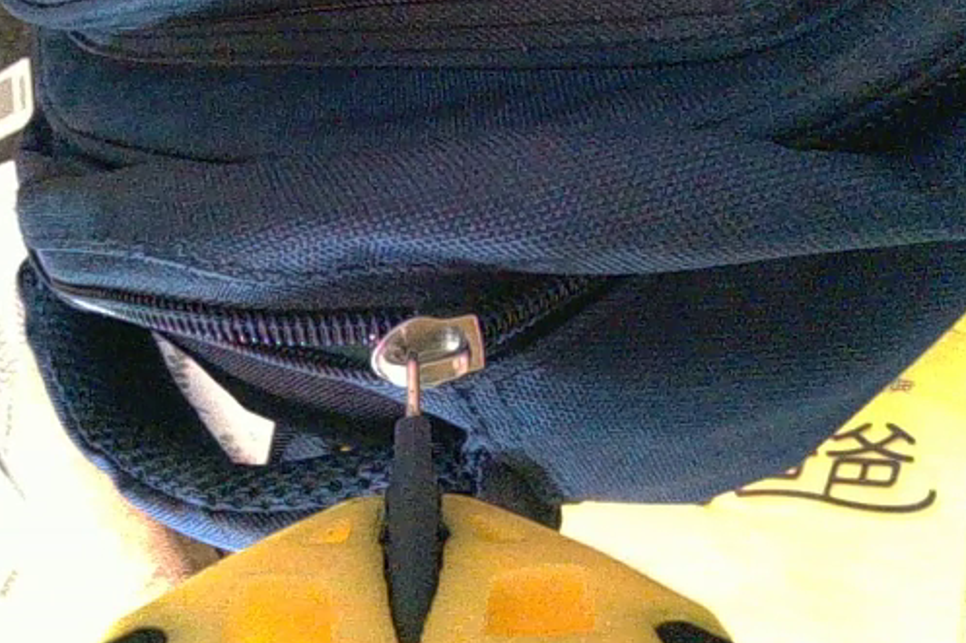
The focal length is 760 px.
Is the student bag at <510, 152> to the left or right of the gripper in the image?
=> right
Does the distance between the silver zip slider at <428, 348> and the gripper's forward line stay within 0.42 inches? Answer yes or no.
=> No.
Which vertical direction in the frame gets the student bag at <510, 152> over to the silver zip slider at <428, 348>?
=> down
